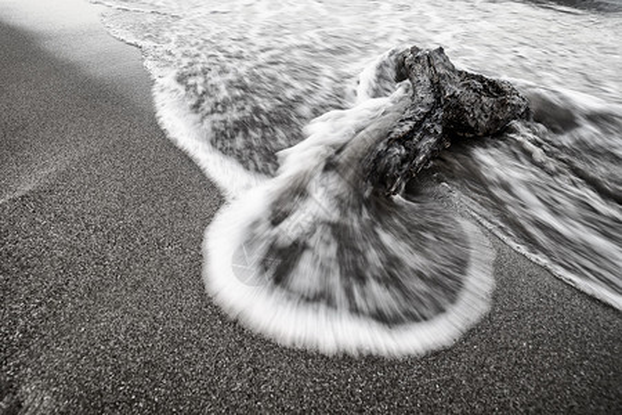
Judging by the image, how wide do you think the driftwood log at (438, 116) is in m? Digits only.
0.40
